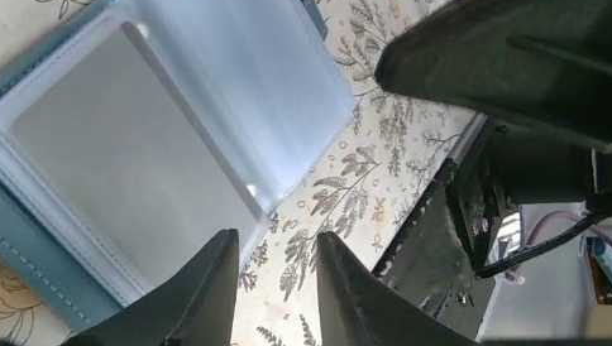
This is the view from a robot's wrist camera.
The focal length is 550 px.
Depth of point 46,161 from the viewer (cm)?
14.0 cm

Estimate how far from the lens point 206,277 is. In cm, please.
10.4 cm

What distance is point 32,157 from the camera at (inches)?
5.4 in

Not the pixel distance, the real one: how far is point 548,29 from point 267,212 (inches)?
4.4 in

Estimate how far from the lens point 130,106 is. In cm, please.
16.3 cm

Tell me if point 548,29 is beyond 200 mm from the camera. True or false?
False

